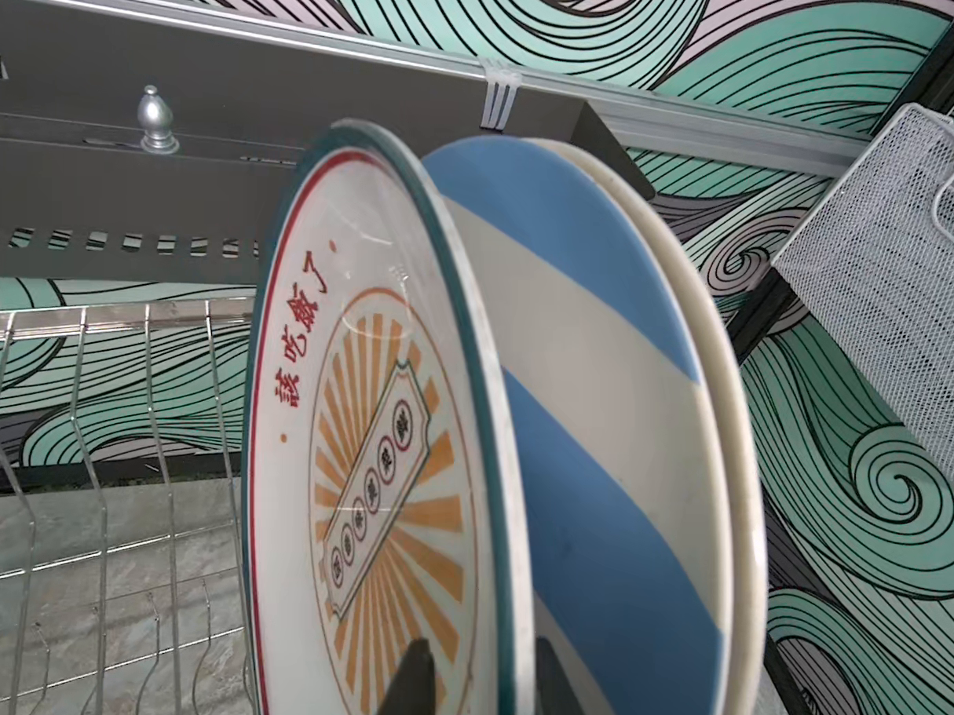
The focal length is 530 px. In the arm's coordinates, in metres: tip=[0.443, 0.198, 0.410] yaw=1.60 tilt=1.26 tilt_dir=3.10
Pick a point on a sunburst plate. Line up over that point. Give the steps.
Sunburst plate: pixel (376, 470)
Going straight down, the gripper lands at: (469, 665)
Offset right in the image ≈ -0.019 m
Offset up in the image ≈ 0.057 m
Image right, in the arm's axes = (cos(yaw), sin(yaw)) = (cos(1.60), sin(1.60)) = (-0.029, 1.000)
Image up, in the arm's axes = (-sin(yaw), cos(yaw)) = (-1.000, -0.029)
Move = offset right × image right + offset up × image up = -0.019 × (-0.029, 1.000) + 0.057 × (-1.000, -0.029) = (-0.056, -0.021) m
New position = tip + move = (0.443, 0.198) + (-0.056, -0.021) = (0.387, 0.177) m
Distance to move = √((-0.056)² + (-0.021)²) = 0.060 m
Lined up already (within 0.02 m)? 0.060 ≥ 0.02, so no
